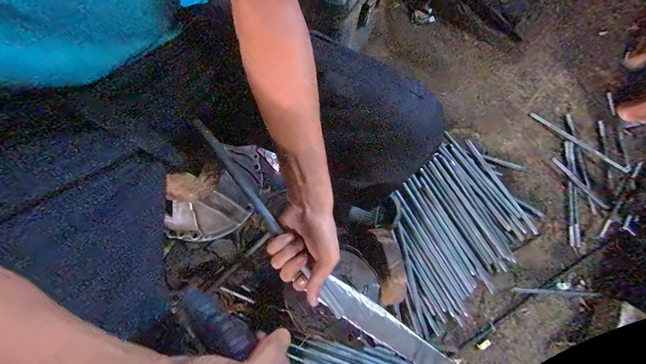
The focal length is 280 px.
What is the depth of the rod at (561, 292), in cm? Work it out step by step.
Endpoints: (510, 290), (601, 295)
Actual size ≈ 26.4 cm
Apparent size = sqrt((601 - 510)^2 + (295 - 290)^2) = 91 px
Depth = focal length * actual size / apparent size = 280 * 26.4 / 91 = 81.2 cm
